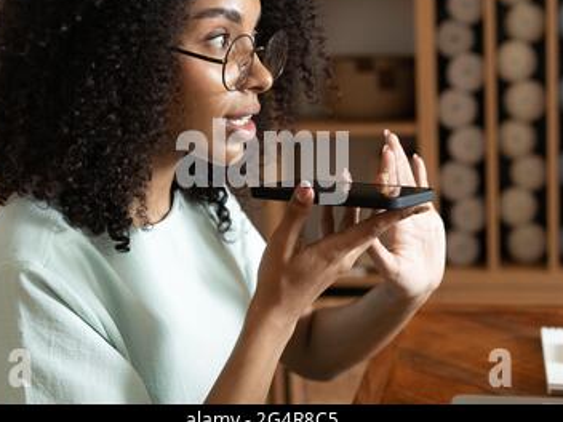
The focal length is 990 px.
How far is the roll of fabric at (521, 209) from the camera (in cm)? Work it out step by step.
Edges: (515, 187), (515, 226)
Actual size ≈ 11.5 cm
Size in pixels = 226 - 187 = 39 px
Depth = focal length * actual size / size in pixels = 990 * 11.5 / 39 = 291.9 cm
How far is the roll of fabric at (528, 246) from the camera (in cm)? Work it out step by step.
Edges: (526, 224), (526, 263)
Actual size ≈ 11.7 cm
Size in pixels = 263 - 224 = 39 px
Depth = focal length * actual size / size in pixels = 990 * 11.7 / 39 = 297.0 cm
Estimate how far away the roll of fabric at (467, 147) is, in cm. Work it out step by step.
Edges: (469, 126), (469, 164)
Actual size ≈ 11.2 cm
Size in pixels = 164 - 126 = 38 px
Depth = focal length * actual size / size in pixels = 990 * 11.2 / 38 = 291.8 cm
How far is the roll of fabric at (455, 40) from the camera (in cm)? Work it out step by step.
Edges: (437, 38), (474, 38)
Actual size ≈ 10.8 cm
Size in pixels = 474 - 437 = 37 px
Depth = focal length * actual size / size in pixels = 990 * 10.8 / 37 = 289.0 cm
